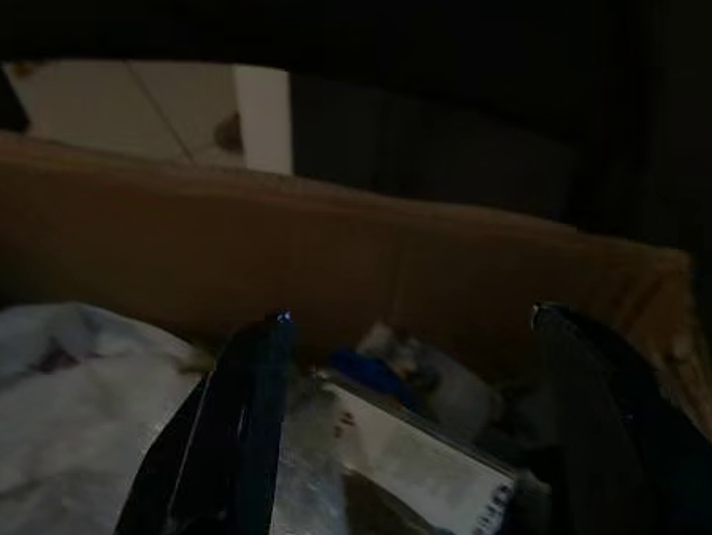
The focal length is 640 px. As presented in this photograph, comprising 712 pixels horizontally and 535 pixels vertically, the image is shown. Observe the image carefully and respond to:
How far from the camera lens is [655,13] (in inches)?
14.35

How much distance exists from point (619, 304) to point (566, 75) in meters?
0.141

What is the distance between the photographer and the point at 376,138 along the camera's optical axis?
83.3 centimetres

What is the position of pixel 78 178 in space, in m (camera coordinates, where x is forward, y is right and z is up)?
(0.321, -0.136, 0.044)

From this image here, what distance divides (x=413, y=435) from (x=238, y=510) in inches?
9.84

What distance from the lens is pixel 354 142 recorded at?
0.820m

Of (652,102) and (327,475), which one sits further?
(652,102)

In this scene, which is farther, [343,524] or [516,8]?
[516,8]

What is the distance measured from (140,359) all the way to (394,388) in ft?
0.459

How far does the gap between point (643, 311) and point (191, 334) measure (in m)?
0.260

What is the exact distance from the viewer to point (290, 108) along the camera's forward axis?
0.729m

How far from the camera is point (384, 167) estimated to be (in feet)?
2.801

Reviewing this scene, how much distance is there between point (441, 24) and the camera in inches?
14.56

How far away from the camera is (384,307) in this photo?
36.0cm

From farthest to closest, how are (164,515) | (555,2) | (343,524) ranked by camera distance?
(555,2)
(343,524)
(164,515)

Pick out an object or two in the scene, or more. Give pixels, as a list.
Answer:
- clear plastic package (390, 499)

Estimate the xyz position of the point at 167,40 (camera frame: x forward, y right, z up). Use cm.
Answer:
(38.7, -11.3, 13.6)

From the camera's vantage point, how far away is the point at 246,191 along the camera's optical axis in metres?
0.317
